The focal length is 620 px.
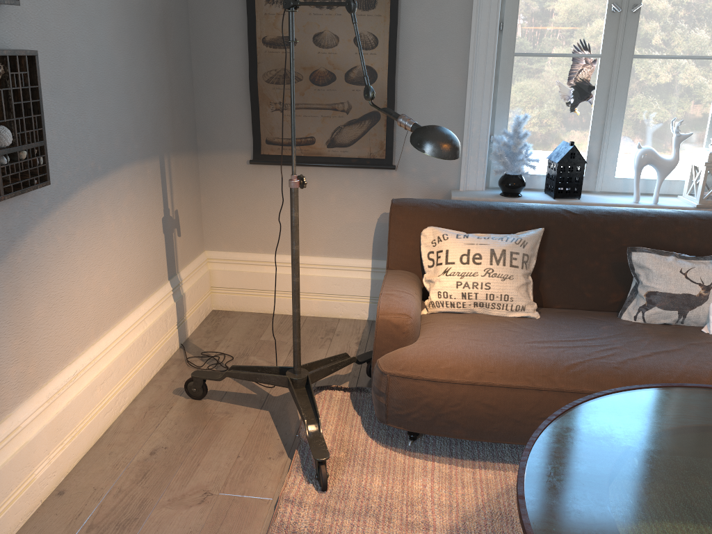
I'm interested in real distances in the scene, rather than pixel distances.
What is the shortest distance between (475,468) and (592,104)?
6.29 feet

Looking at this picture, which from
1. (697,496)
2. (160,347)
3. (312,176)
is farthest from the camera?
(312,176)

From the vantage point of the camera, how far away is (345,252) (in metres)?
3.48

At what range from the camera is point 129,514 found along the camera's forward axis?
2.04m

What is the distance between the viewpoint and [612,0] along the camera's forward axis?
9.64ft

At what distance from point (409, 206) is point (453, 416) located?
98 centimetres

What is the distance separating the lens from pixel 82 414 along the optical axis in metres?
2.30

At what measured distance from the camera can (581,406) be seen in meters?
1.80

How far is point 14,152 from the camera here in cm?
183

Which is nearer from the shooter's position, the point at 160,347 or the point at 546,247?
the point at 546,247

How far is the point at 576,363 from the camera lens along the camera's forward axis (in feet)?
7.15

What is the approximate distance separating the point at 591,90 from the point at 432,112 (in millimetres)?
792

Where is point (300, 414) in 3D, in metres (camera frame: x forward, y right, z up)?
(2.32, -0.21, -0.57)

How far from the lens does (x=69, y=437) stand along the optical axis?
223 centimetres

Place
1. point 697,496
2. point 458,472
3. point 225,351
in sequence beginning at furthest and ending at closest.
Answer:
point 225,351 > point 458,472 > point 697,496

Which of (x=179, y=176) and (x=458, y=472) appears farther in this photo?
(x=179, y=176)

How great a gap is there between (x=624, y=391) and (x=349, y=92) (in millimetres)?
1982

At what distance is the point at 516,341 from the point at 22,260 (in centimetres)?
173

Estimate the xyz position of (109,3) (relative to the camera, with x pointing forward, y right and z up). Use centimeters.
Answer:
(240, -96, 101)

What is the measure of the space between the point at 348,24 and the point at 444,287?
56.3 inches

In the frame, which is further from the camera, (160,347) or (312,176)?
(312,176)

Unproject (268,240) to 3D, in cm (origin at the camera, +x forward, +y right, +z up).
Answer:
(351, -50, 13)

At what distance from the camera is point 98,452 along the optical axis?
92.3 inches
